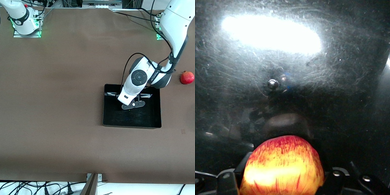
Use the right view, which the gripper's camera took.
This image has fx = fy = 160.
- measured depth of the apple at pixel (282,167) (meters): 0.104
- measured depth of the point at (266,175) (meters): 0.102
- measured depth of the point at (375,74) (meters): 0.148
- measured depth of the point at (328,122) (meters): 0.156
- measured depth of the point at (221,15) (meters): 0.139
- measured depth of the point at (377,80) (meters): 0.149
